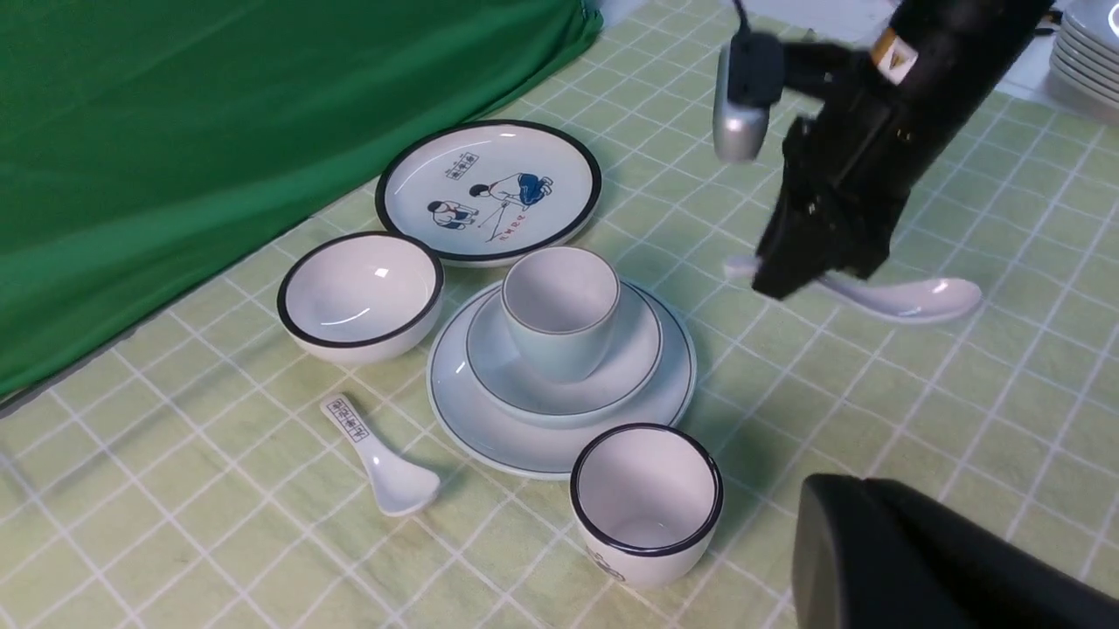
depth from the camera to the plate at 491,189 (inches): 27.0
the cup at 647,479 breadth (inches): 3.0
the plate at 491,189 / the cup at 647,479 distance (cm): 33.6
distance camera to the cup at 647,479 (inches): 17.4
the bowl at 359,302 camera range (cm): 57.5
